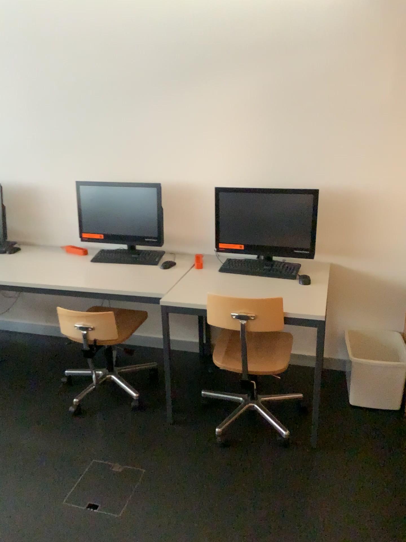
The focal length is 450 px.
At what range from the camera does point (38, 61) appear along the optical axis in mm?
2896

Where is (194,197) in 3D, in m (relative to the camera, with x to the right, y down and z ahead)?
(-0.05, -0.43, 2.89)

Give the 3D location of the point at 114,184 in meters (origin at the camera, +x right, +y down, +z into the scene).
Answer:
(-0.58, -0.53, 2.97)

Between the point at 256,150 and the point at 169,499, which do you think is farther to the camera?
the point at 256,150

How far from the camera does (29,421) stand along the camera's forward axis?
251 centimetres

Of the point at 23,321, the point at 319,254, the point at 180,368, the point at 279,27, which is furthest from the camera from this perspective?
the point at 23,321

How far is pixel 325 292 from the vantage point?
278 centimetres

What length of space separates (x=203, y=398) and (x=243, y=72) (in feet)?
6.19

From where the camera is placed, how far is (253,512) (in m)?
1.90

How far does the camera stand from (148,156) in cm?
289

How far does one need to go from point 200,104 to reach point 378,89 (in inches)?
38.9

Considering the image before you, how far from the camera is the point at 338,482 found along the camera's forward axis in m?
2.04

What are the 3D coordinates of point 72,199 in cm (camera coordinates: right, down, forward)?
(-90, -46, 315)

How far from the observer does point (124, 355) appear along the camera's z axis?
3121mm

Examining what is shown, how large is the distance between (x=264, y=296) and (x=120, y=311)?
88 centimetres

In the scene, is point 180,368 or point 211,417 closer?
point 211,417

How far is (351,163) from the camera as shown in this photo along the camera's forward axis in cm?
256

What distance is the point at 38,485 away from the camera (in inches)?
81.7

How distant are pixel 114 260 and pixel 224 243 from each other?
0.75m

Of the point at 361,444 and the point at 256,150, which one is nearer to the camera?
the point at 361,444

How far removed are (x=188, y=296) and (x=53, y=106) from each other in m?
1.64

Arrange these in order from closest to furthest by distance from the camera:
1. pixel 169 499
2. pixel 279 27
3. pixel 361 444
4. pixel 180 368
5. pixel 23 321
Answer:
pixel 169 499 < pixel 361 444 < pixel 279 27 < pixel 180 368 < pixel 23 321

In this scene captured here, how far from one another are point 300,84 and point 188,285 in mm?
1275
